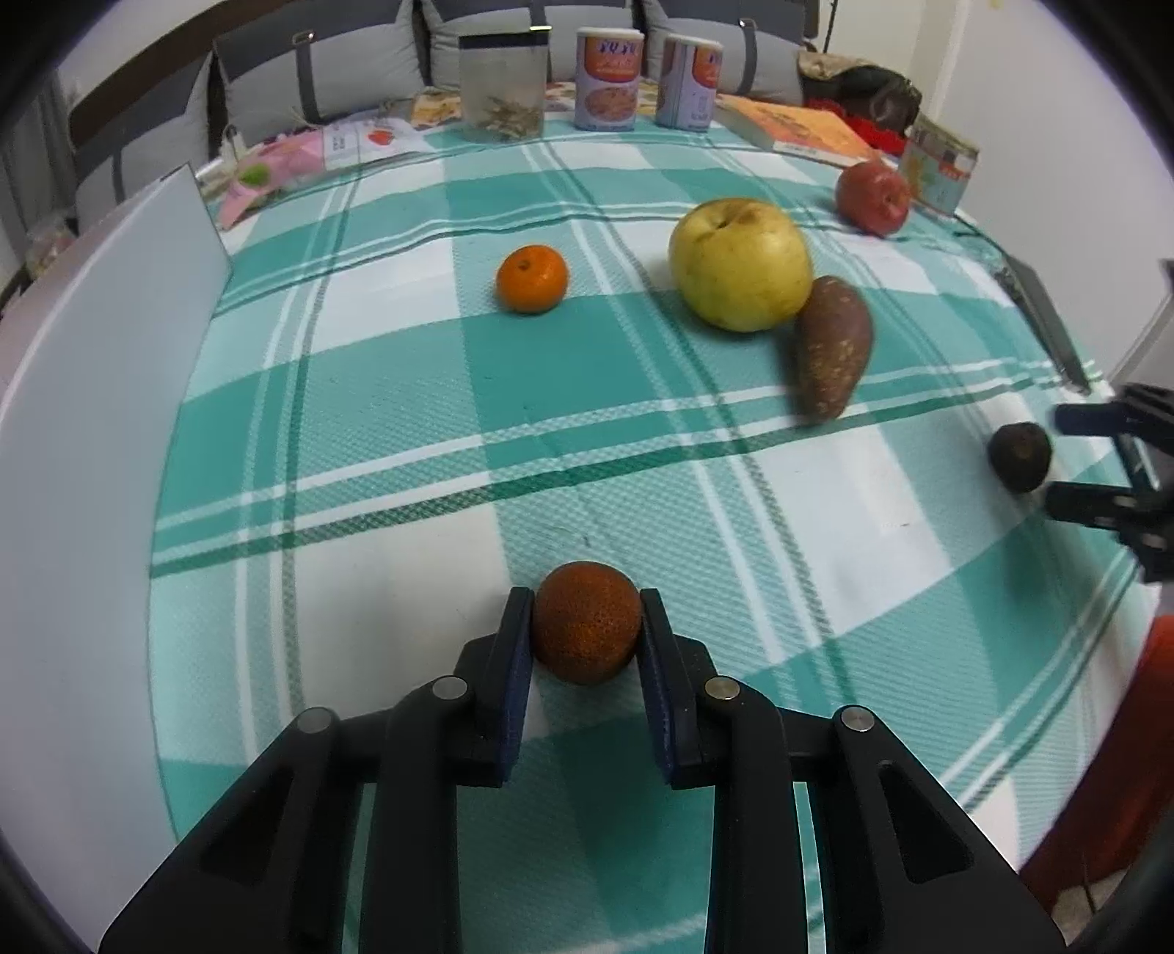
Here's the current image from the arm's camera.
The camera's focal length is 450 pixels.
(1) Should a rope on the sweet potato be pulled leftwards to centre it in the frame? Answer in JSON.
Solution: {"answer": "yes"}
(2) If the camera pans right, will the book drift toward the middle of the frame? Answer in JSON.
Solution: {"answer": "yes"}
(3) Which has less clearance from the photo's top edge, the brighter tangerine at (533, 277) or the dark orange tangerine at (585, 632)? Answer in JSON.
Solution: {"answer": "the brighter tangerine"}
(4) Using column numbers that increase to the right, is the column of the sweet potato the bigger number compared with the dark orange tangerine at (585, 632)? Answer in JSON.
Solution: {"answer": "yes"}
(5) Sorting items by how far they are from the camera, closest first, does the yellow apple at (738, 265) come after the book? Answer in JSON.
Solution: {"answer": "no"}
(6) Slicing the image top to bottom at a point between the red apple at (874, 197) and the dark orange tangerine at (585, 632), would the dark orange tangerine at (585, 632) be in the left or right half? Answer in JSON.
Solution: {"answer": "left"}
